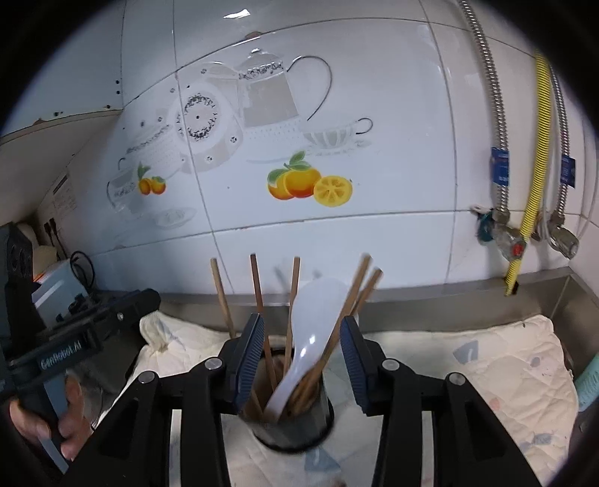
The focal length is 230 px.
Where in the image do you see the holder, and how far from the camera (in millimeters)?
[296,423], 171 millimeters

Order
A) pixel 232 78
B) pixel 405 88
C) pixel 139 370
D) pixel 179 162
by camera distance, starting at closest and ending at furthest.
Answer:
pixel 405 88, pixel 232 78, pixel 179 162, pixel 139 370

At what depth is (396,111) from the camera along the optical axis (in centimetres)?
19.6

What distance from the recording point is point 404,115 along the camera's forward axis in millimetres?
196

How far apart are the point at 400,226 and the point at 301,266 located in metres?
0.141

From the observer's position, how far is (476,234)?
241mm

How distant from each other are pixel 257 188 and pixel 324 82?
151mm

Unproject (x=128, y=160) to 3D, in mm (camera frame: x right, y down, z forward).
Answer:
(-282, -160, 273)

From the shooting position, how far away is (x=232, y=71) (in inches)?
7.82

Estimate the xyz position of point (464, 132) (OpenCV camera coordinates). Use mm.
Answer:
(190, -147, 186)

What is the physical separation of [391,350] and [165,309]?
1.342 feet

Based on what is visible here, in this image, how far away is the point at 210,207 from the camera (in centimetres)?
29.4

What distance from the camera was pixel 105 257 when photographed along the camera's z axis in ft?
1.311

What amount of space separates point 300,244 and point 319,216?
0.153 ft

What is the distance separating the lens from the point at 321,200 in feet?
0.867

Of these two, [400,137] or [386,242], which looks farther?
[386,242]

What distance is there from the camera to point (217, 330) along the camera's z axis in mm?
374

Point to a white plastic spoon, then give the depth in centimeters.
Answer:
(311, 337), 21.8 centimeters

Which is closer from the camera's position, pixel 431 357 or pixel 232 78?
pixel 232 78

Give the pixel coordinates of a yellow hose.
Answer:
(538,180)

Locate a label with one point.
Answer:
(62, 354)
